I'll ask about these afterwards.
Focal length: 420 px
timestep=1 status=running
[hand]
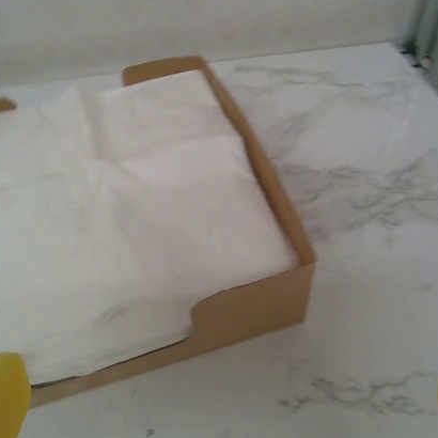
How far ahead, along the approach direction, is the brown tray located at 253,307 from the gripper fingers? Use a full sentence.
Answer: Projected onto the approach axis, the distance from the fingertips to the brown tray located at 253,307 comes to 9.5 cm.
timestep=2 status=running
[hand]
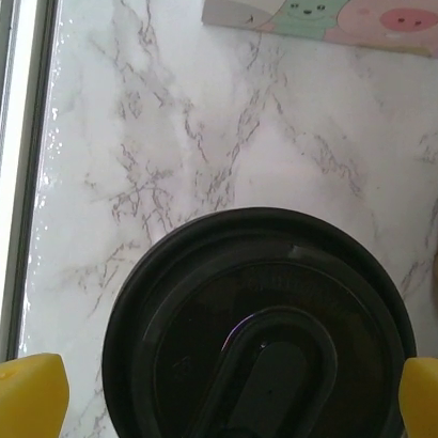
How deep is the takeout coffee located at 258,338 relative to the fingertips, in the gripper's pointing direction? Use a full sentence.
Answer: Ignoring sideways offset, the takeout coffee located at 258,338 is ahead of the fingertips along the gripper's pointing direction by 1.2 cm.
